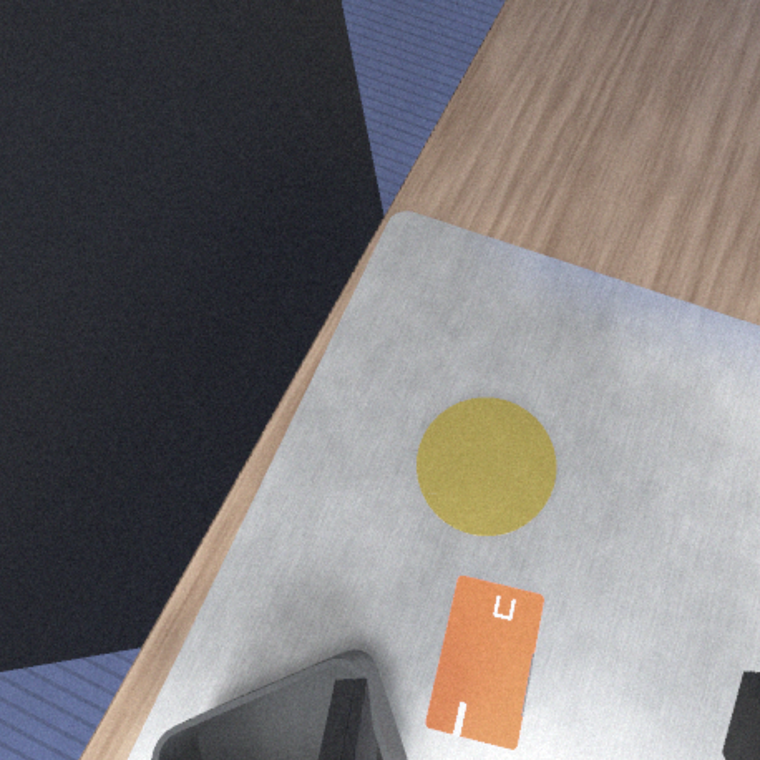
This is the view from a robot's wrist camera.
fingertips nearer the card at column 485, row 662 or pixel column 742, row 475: the card at column 485, row 662
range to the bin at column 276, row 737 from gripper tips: 292 mm
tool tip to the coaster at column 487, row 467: 277 mm
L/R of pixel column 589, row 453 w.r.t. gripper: right
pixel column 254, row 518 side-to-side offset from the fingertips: 145 mm left
